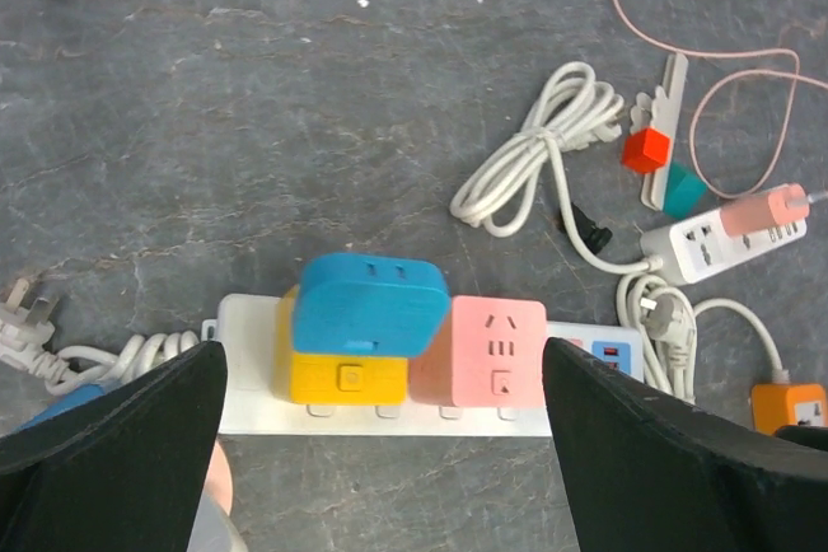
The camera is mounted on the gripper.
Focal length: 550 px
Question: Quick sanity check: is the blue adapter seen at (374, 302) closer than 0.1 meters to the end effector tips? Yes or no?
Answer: yes

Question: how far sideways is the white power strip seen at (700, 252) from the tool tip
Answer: About 250 millimeters to the right.

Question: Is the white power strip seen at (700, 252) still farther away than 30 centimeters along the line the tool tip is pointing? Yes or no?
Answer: no

